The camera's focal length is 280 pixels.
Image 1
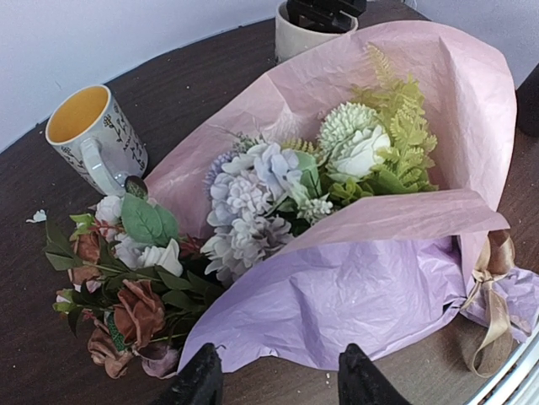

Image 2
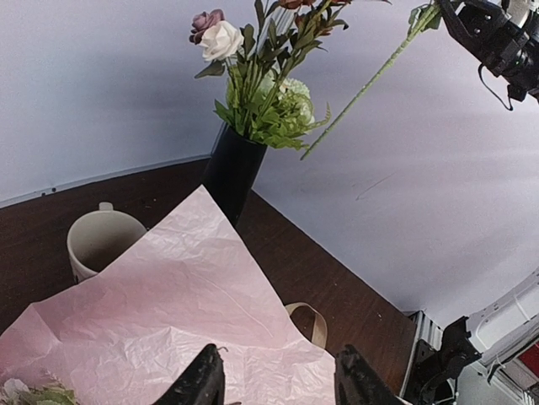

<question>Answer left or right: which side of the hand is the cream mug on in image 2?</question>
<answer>Left</answer>
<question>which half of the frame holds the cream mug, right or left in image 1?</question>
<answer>Left</answer>
